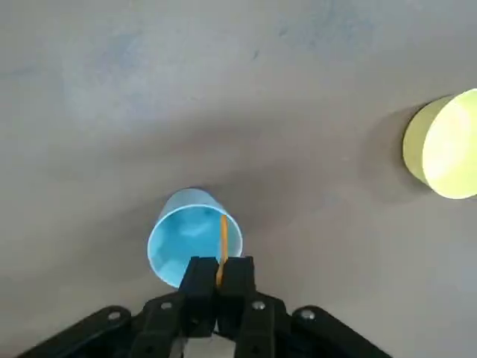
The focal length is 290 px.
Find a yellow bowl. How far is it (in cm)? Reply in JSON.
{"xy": [440, 143], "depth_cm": 34.6}
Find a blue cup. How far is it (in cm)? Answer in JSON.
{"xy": [186, 231], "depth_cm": 30.5}
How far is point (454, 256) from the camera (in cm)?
40.2
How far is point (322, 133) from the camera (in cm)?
31.5
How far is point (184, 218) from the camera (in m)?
0.304
